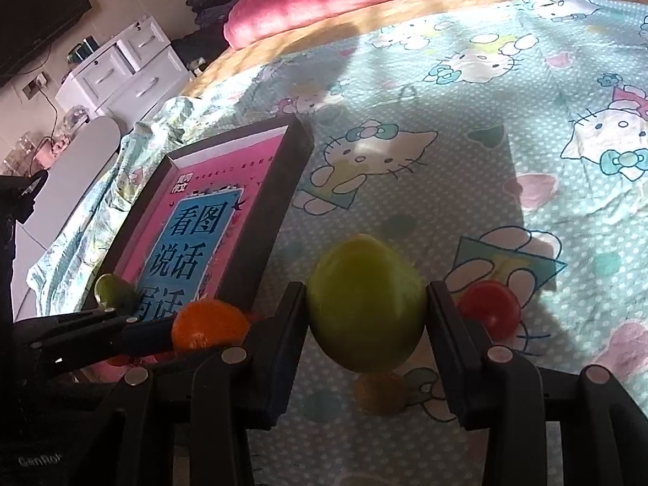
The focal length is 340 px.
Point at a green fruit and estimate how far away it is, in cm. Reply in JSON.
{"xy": [367, 302], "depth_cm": 9.8}
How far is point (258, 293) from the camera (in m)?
0.232
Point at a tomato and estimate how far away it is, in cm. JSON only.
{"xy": [490, 308], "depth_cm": 14.7}
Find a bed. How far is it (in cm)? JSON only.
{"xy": [565, 170], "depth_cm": 19.6}
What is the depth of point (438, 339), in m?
0.094
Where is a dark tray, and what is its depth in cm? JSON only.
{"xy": [284, 181], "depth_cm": 28.0}
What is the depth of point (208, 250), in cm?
27.6
